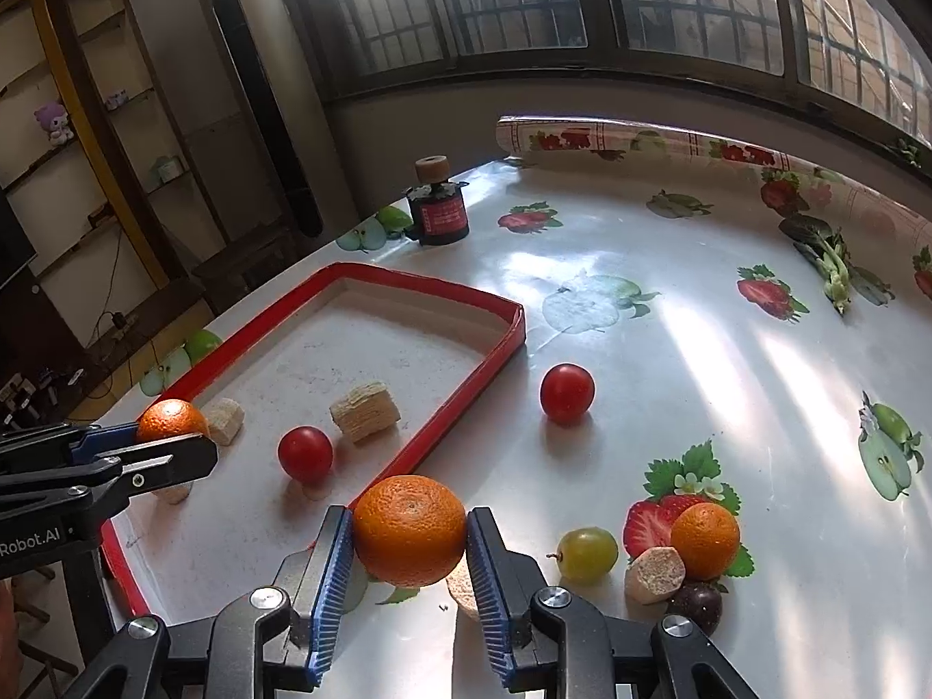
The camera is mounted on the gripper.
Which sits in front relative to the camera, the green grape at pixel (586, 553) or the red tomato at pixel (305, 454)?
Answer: Closer: the green grape
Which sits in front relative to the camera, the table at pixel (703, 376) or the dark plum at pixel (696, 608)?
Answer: Closer: the dark plum
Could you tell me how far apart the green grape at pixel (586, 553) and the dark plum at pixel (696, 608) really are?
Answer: Looks like 5.6 centimetres.
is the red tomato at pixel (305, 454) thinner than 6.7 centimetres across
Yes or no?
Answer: yes
